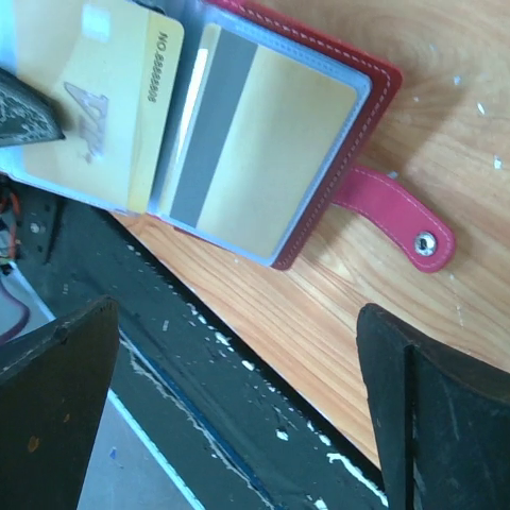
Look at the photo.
If a spotlight crossed the photo starting at the left edge, would it light the gold credit card @ (98, 47) before or after lighting the centre?
Answer: before
If someone wants to set a spoon beside the gold credit card @ (98, 47) on the same side as the gripper, which side, left or right, in the camera's view should they use?
Answer: right
